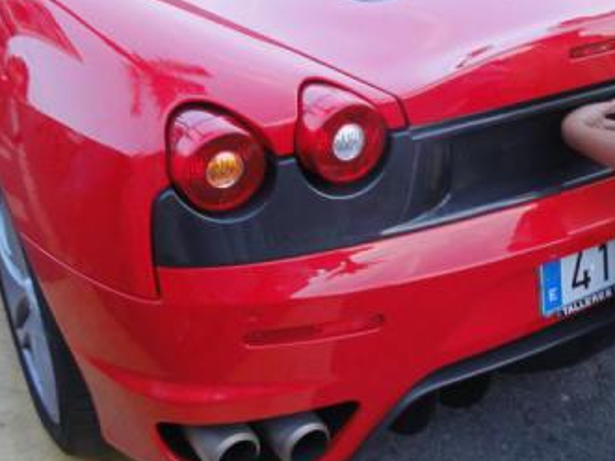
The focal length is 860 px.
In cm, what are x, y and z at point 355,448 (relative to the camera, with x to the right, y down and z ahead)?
(10, 42, 170)

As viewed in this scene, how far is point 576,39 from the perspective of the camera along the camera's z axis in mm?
1640

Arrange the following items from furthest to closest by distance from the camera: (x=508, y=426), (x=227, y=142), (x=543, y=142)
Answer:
(x=508, y=426) > (x=543, y=142) > (x=227, y=142)

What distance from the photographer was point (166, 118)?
4.73ft

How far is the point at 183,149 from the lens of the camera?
1.42 metres

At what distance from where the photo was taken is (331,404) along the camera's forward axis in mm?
1622

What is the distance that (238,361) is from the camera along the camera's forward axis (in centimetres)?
153

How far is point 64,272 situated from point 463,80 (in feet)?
2.66

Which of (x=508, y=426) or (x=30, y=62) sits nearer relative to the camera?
(x=30, y=62)

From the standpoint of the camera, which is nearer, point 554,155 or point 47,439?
point 554,155

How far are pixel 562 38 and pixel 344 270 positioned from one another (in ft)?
2.07

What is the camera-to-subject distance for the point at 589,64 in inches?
65.6

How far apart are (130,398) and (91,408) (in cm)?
37

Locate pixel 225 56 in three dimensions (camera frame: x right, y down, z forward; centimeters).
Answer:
(-14, -30, 150)

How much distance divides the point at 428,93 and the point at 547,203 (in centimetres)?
38

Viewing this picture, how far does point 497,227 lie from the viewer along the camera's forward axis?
1.63m

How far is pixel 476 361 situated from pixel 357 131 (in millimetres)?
549

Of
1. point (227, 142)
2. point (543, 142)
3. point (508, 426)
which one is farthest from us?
point (508, 426)

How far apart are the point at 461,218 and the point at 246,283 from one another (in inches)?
16.9

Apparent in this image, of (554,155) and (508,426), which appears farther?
(508,426)

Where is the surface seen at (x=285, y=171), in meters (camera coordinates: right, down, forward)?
(-0.04, -0.10, 1.47)

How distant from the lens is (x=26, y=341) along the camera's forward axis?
2.24m

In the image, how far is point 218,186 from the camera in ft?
4.73
